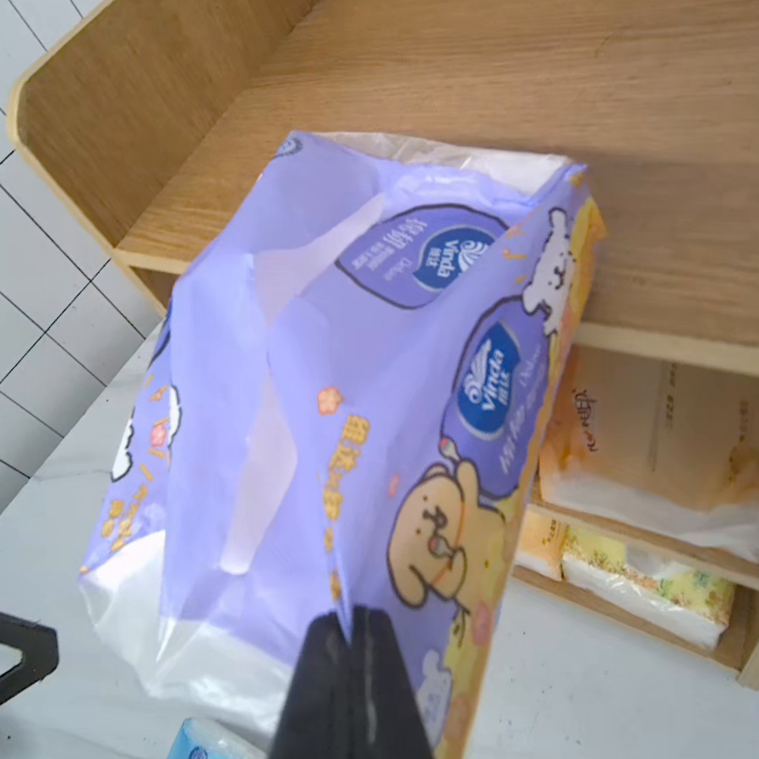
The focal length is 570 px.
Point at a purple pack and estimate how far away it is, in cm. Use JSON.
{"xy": [323, 470], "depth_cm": 10.2}
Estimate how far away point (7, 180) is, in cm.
65.5
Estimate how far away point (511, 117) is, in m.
0.237
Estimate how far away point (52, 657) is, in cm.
25.8
